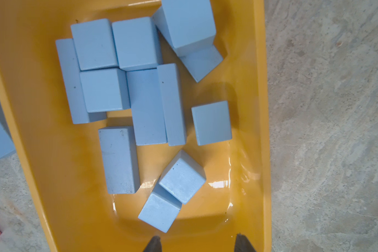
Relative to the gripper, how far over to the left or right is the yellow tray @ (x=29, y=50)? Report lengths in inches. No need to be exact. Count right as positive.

-5

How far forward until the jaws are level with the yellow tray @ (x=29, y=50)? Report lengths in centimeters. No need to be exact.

8

